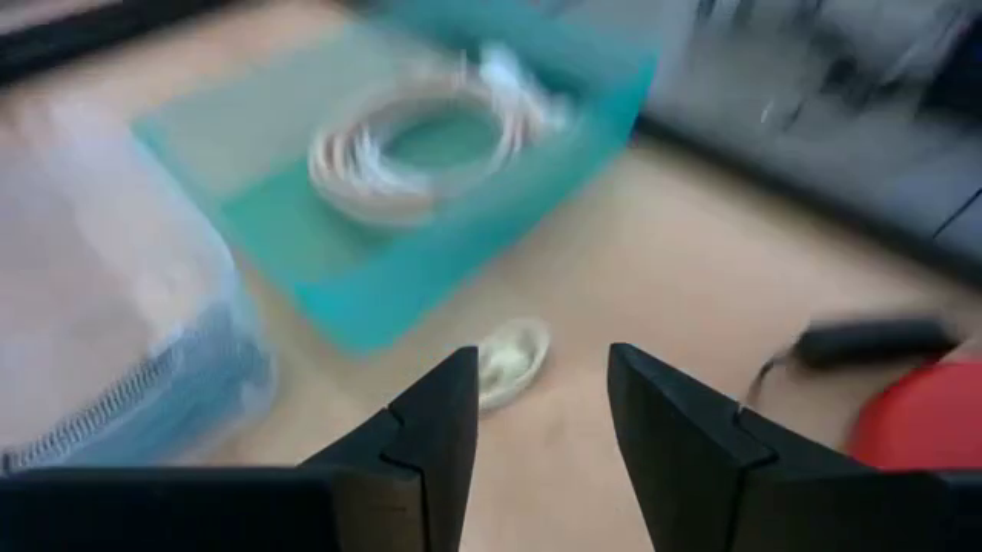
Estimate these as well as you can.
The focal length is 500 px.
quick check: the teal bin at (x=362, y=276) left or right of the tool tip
Left
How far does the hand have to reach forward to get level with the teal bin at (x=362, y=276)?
9.2 cm
